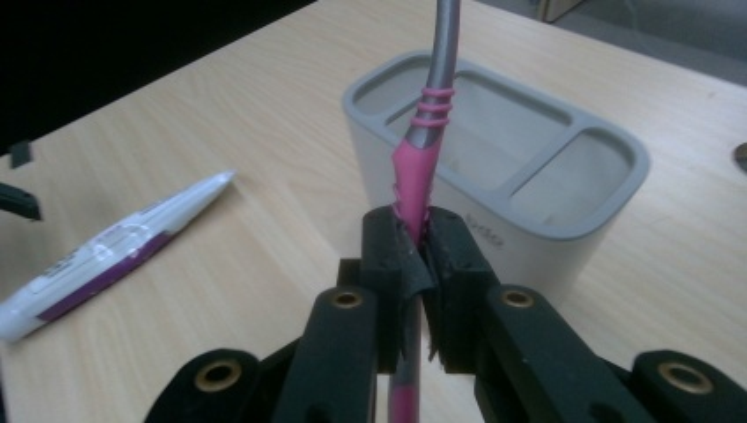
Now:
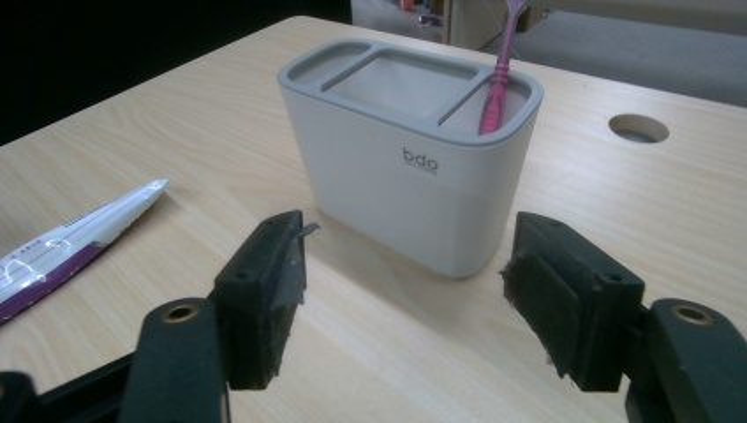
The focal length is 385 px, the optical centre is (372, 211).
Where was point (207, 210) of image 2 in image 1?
[267, 206]
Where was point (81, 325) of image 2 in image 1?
[151, 310]
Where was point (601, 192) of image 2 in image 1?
[702, 248]
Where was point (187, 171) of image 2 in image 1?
[253, 158]
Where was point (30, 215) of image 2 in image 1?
[116, 188]
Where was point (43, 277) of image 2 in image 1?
[123, 259]
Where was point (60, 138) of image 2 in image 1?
[144, 106]
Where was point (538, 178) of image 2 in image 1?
[625, 218]
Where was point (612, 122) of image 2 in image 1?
[737, 151]
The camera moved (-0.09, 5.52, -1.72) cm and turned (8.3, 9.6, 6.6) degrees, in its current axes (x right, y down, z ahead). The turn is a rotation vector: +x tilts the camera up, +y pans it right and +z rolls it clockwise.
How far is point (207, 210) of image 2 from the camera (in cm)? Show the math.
Same point in image 1: (267, 206)
Lens distortion: small
Without the rotation = (267, 206) rotated by (-8.3, -9.6, -6.6) degrees = (196, 281)
Parallax in y = 281 - 210 = 71 px
Pixels from centre = 281 - 211 = 70 px
Depth = (focal length · move down - pixels from centre · move ahead) / parallax = (385 · 5.52 - 70 · (-1.72)) / 71 = (2125.2 - (-120.4)) / 71 = 2245.6 / 71 = 31.6 cm
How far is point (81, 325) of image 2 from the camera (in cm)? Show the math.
Same point in image 1: (151, 310)
Lens distortion: small
Without the rotation = (151, 310) rotated by (-8.3, -9.6, -6.6) degrees = (57, 423)
Parallax in y = 423 - 325 = 98 px
Pixels from centre = 423 - 211 = 212 px
Depth = (focal length · move down - pixels from centre · move ahead) / parallax = (385 · 5.52 - 212 · (-1.72)) / 98 = (2125.2 - (-364.64)) / 98 = 2489.84 / 98 = 25.4 cm
